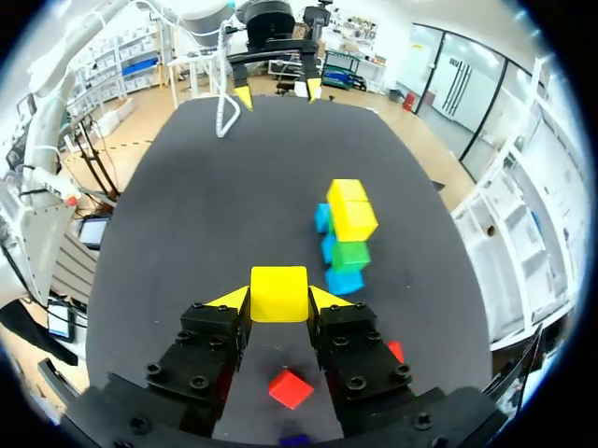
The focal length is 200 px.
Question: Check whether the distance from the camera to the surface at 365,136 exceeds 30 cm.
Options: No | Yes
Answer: Yes

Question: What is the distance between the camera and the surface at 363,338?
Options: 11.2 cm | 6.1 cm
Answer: 6.1 cm

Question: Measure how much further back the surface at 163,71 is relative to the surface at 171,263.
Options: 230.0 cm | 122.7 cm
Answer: 230.0 cm

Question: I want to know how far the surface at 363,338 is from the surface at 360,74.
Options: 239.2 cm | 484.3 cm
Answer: 484.3 cm

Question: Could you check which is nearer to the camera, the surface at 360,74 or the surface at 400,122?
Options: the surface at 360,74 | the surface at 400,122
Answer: the surface at 400,122

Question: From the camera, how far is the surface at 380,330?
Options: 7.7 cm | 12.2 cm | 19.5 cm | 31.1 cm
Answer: 19.5 cm

